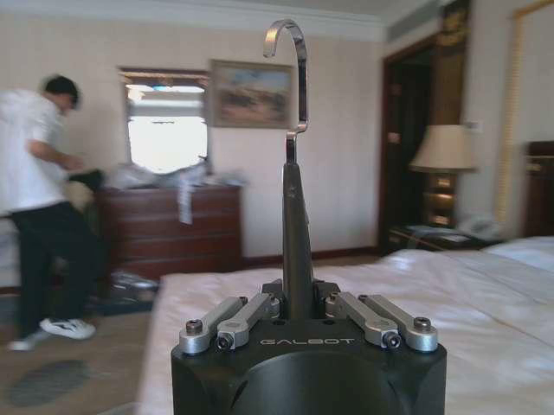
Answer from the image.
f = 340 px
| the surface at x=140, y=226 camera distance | 9.1 ft |
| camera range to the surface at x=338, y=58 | 11.5 ft |
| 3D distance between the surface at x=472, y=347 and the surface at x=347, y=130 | 9.8 ft |
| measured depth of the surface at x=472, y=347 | 3.1 ft |
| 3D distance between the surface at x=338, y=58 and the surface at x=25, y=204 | 9.9 ft |
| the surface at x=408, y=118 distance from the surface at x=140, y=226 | 9.4 ft |
